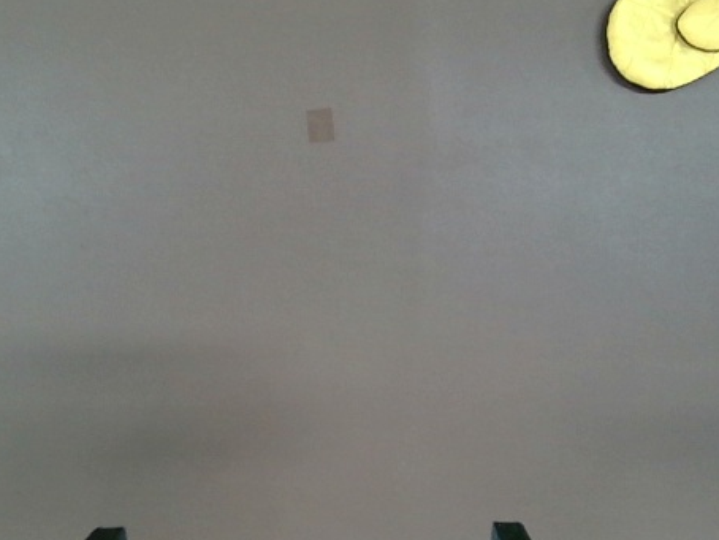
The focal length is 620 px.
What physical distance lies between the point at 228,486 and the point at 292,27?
17.23 inches

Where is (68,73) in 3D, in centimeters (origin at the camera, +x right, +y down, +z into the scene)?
(-26.8, -18.0, 56.9)

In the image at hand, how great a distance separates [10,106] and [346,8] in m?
0.323

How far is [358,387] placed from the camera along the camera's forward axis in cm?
58.3

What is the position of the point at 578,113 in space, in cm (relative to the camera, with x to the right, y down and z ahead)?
(20.1, -14.3, 57.2)

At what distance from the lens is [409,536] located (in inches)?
23.24

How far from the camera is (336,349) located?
581mm

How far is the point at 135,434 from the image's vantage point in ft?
1.918

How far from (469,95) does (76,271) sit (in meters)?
0.402

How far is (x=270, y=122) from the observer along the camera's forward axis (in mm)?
571

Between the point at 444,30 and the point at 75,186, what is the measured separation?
0.369 meters

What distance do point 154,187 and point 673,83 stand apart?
47.9 cm

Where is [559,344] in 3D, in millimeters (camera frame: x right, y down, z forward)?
(190, 71, 582)

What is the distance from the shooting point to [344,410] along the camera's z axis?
22.98 inches

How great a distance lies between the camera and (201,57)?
56.9cm

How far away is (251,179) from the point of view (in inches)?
22.57

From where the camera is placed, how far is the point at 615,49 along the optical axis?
0.554 metres

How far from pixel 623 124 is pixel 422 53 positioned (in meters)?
0.196
